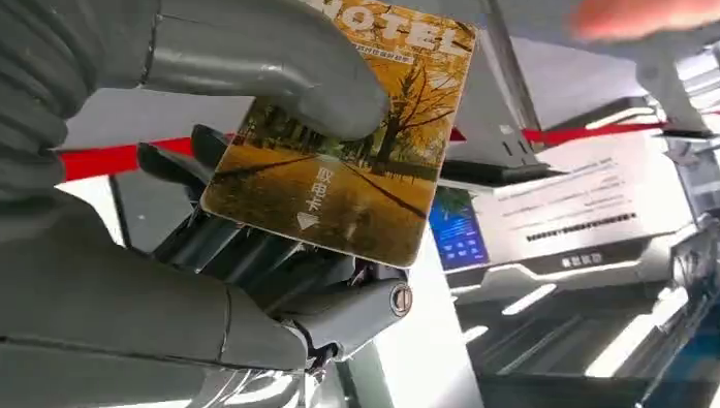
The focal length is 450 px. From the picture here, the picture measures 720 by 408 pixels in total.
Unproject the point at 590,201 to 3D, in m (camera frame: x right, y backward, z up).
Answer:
(3.736, -7.111, 0.035)

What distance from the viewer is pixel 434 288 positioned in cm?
382.8

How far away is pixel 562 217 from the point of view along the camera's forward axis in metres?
7.450

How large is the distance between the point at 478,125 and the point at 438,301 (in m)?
2.785

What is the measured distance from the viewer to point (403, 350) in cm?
341.4

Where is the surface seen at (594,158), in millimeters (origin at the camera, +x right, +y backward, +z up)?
(3735, -6972, 726)

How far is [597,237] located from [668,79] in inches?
190.30

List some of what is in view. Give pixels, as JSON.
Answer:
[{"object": "card", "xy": [347, 178]}]

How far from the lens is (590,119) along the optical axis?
22.266ft

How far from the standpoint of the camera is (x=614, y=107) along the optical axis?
659.0 cm

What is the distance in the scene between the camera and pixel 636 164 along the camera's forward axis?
6604 millimetres

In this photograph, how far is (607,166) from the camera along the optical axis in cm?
686.9

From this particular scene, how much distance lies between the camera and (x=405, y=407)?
3.297 metres
